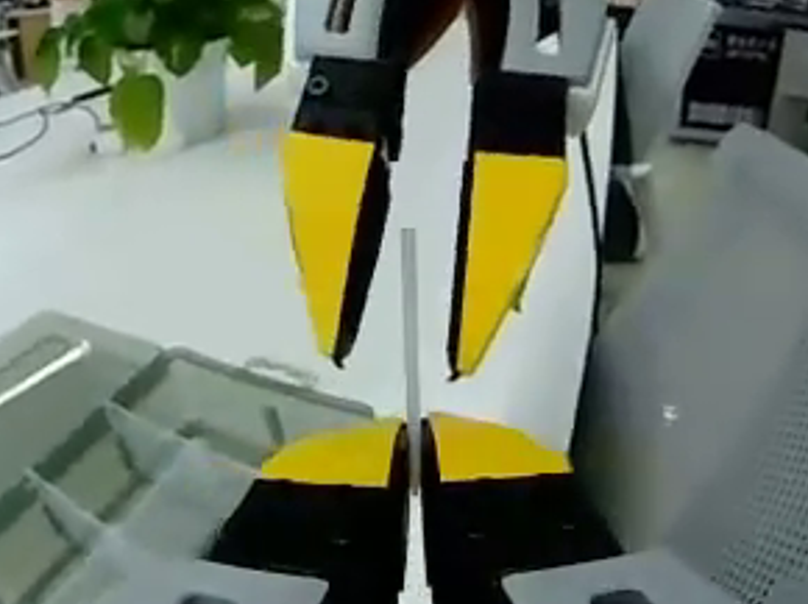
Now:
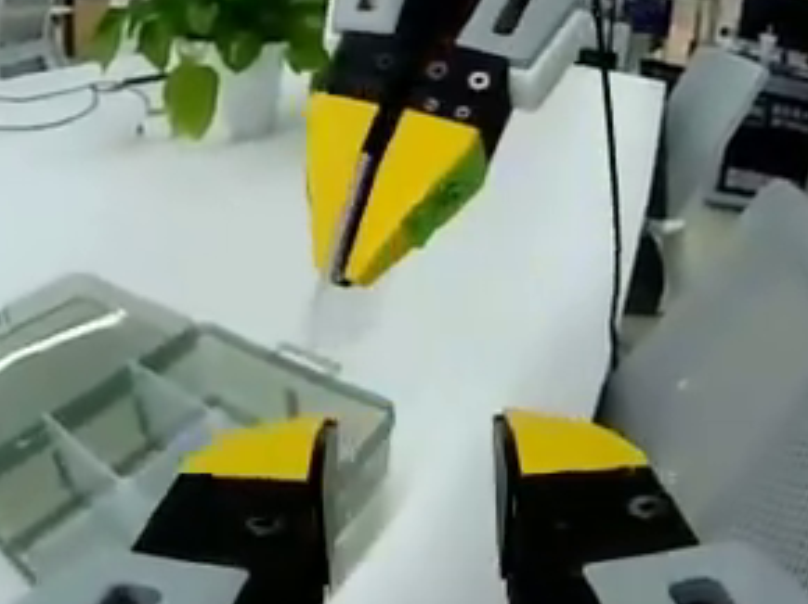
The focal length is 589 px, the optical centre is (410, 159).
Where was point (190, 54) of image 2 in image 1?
[132, 64]
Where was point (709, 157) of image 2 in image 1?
[669, 96]
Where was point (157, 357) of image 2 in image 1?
[129, 392]
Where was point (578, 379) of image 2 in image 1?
[562, 351]
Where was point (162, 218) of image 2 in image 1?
[124, 238]
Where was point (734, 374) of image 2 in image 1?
[721, 334]
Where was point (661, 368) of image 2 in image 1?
[646, 326]
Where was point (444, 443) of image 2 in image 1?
hidden
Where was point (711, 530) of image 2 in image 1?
[717, 500]
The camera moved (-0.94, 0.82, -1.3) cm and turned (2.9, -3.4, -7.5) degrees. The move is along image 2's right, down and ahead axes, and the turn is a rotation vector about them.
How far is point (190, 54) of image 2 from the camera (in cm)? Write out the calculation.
Same point in image 1: (132, 64)
Lens distortion: too large to triangulate
Depth by eye: about 66.2 cm
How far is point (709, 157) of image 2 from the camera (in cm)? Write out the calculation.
Same point in image 1: (669, 96)
Lens distortion: too large to triangulate
Depth by eye: about 119.2 cm
